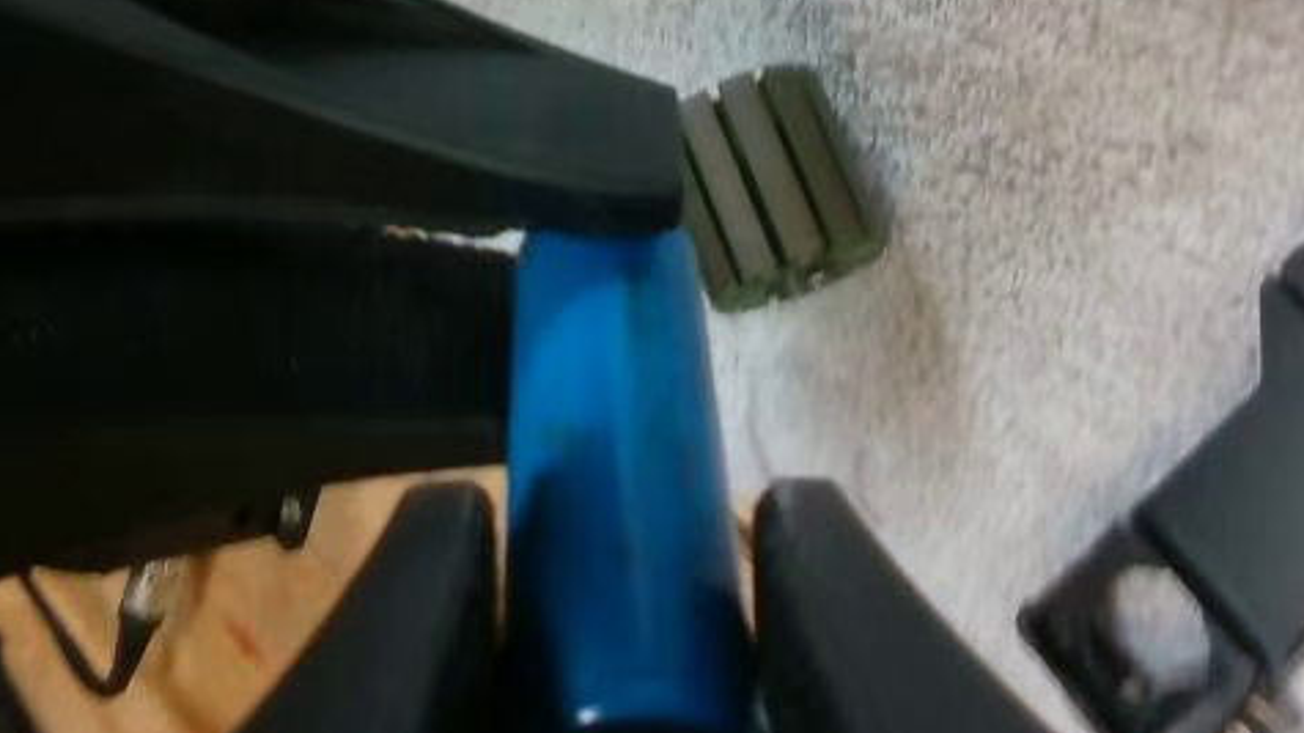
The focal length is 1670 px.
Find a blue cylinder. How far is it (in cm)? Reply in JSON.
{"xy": [624, 616], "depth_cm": 10.0}
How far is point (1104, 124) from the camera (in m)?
0.324
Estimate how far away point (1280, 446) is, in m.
0.289
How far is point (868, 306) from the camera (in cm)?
36.3
